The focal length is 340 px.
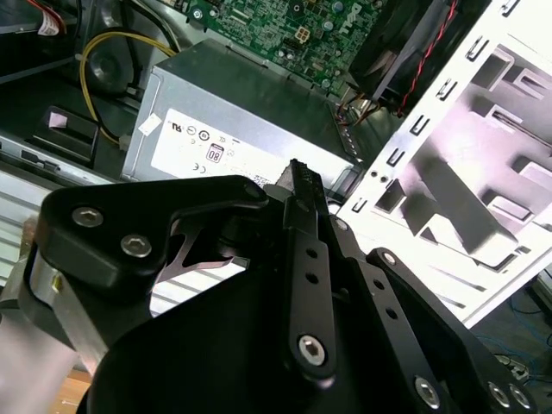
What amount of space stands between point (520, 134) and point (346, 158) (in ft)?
0.84

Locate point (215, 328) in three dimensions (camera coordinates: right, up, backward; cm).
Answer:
(-1.2, -2.5, -6.8)

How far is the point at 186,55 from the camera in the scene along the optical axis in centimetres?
23.8

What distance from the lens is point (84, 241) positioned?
6.9cm

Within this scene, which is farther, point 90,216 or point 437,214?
point 437,214

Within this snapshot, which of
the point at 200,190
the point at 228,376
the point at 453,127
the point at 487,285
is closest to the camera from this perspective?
the point at 228,376

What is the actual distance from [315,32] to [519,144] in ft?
0.82

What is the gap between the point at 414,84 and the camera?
0.18 metres

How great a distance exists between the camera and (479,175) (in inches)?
15.05

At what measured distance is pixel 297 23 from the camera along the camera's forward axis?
0.30 meters

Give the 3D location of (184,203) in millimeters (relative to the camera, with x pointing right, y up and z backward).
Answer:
(-25, 0, -94)

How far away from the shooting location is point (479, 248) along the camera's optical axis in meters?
0.26

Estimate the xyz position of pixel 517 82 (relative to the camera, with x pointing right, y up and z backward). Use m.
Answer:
(0.220, 0.111, -0.306)

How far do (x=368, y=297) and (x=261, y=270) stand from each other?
28 millimetres

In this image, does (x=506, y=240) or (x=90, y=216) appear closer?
(x=90, y=216)

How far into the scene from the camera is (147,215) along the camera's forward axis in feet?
0.28

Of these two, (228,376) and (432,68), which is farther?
(432,68)

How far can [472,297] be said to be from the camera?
1.617 ft

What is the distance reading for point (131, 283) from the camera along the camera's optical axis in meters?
0.07

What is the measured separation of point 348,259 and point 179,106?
0.484 feet

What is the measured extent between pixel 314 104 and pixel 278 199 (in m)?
0.20

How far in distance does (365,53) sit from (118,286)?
24.8cm

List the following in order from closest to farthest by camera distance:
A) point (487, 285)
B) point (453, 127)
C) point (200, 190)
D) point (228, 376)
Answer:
point (228, 376) < point (200, 190) < point (453, 127) < point (487, 285)
